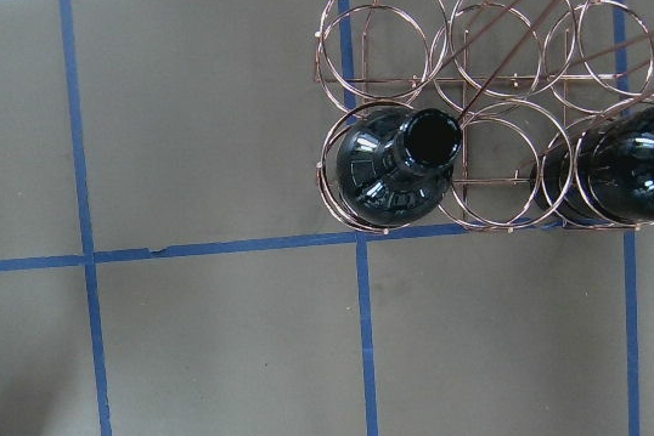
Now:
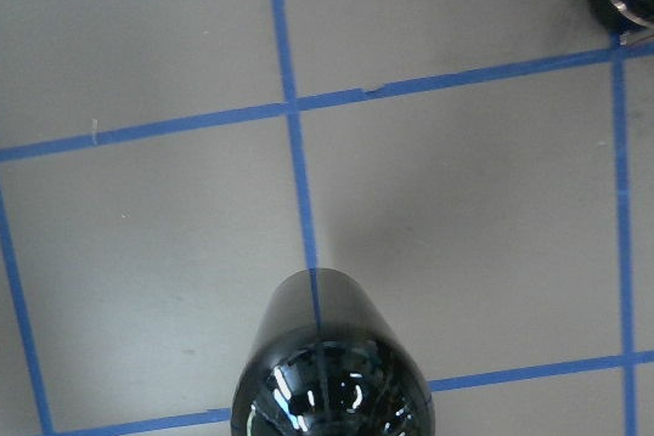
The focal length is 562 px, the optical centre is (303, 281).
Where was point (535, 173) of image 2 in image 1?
[292, 328]
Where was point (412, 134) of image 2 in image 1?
[189, 288]
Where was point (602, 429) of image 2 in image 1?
out of view
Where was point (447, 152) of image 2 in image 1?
[219, 306]
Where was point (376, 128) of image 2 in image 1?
[158, 281]
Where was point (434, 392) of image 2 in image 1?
out of view
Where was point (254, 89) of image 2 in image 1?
[58, 242]
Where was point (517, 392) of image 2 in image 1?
out of view
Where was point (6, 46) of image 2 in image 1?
out of view
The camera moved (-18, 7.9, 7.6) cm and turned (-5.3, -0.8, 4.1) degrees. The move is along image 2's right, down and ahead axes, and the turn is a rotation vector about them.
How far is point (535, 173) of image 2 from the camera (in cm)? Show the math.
In image 1: (292, 328)
Lens distortion: small
With the camera's turn undone = (292, 328) rotated by (5.3, 0.8, -4.1) degrees = (301, 276)
Parallax in x = 301 - 535 = -234 px
Pixels from centre = 301 - 303 = -2 px
Depth = (focal length * move right - pixels from centre * move ahead) / parallax = (562 * (-18) - (-2) * 7.6) / (-234) = (-10116 - (-15.2)) / (-234) = -10100.8 / (-234) = 43.2 cm
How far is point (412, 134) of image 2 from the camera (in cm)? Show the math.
In image 1: (189, 288)
Lens distortion: small
With the camera's turn undone = (189, 288) rotated by (5.3, 0.8, -4.1) degrees = (196, 244)
Parallax in x = 196 - 412 = -216 px
Pixels from centre = 196 - 303 = -107 px
Depth = (focal length * move right - pixels from centre * move ahead) / parallax = (562 * (-18) - (-107) * 7.6) / (-216) = (-10116 - (-813.2)) / (-216) = -9302.8 / (-216) = 43.1 cm
